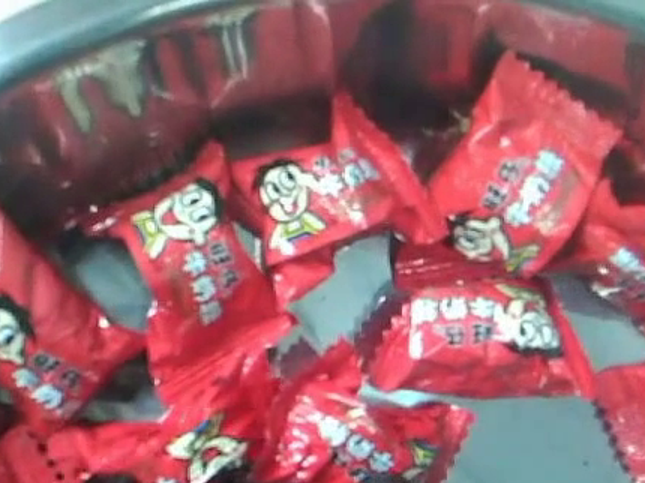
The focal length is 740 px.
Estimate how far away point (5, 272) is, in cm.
11.5
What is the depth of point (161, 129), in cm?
12.5
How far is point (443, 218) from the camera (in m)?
0.136
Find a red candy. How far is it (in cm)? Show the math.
Pixel: (512, 191)
Endpoints: (462, 140), (582, 209)
Size in the image = √((582 − 462)² + (209 − 140)²) = 138 px
Actual size ≈ 2.4 cm
Distance = focal length × actual size / size in the image = 740 × 2.4 / 138 = 12.9 cm
